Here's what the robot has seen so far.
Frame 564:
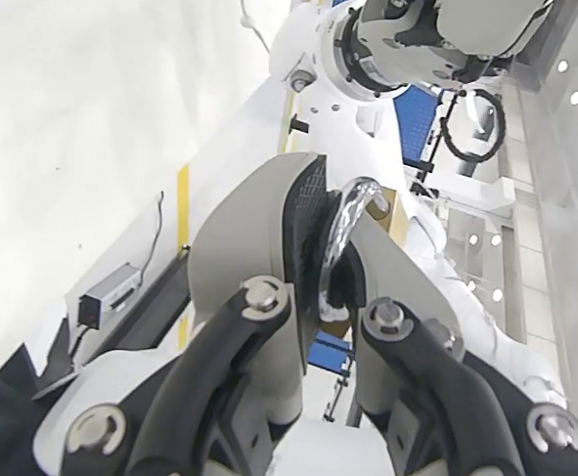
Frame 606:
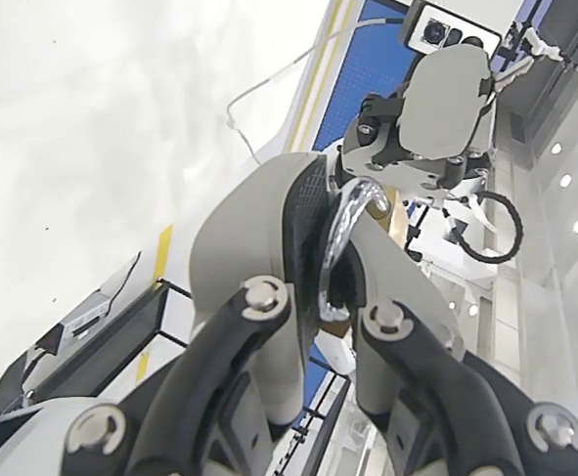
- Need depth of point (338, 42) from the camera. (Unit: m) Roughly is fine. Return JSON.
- {"estimate_m": 3.2}
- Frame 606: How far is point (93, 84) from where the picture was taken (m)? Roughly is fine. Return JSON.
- {"estimate_m": 0.3}
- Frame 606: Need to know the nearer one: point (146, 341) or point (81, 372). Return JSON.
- {"estimate": "point (81, 372)"}
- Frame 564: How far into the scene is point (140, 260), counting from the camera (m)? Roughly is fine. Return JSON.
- {"estimate_m": 2.1}
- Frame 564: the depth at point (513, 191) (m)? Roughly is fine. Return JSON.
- {"estimate_m": 6.1}
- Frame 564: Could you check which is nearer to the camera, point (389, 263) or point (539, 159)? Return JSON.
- {"estimate": "point (389, 263)"}
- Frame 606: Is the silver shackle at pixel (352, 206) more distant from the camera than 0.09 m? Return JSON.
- {"estimate": true}
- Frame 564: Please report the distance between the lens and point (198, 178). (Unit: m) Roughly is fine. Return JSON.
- {"estimate_m": 2.4}
